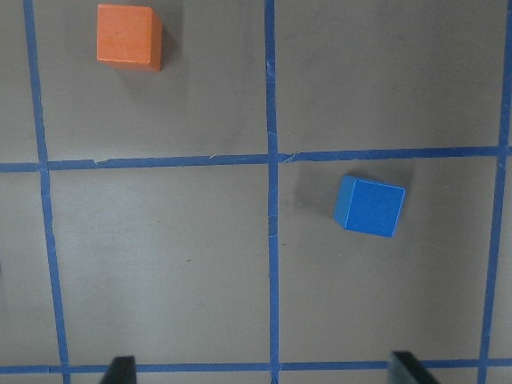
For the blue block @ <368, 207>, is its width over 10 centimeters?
No.

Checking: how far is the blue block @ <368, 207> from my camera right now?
About 15 inches.

